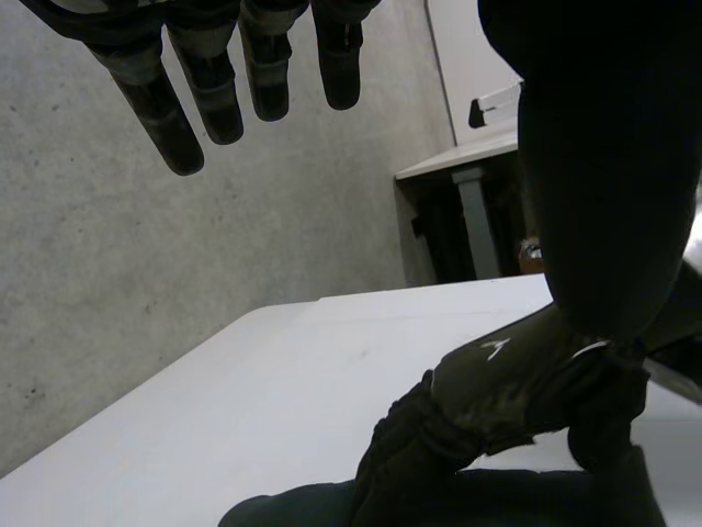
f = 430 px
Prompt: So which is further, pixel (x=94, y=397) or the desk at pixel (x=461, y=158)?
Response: the desk at pixel (x=461, y=158)

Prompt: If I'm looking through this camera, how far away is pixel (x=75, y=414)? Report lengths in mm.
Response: 612 millimetres

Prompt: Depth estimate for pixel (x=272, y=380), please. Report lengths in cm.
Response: 56.8 centimetres

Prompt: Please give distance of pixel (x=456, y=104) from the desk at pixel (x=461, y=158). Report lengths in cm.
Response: 81.2 centimetres

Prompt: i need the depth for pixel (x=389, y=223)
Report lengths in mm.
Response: 1661 millimetres

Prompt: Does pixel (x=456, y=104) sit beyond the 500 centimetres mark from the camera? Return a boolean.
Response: false

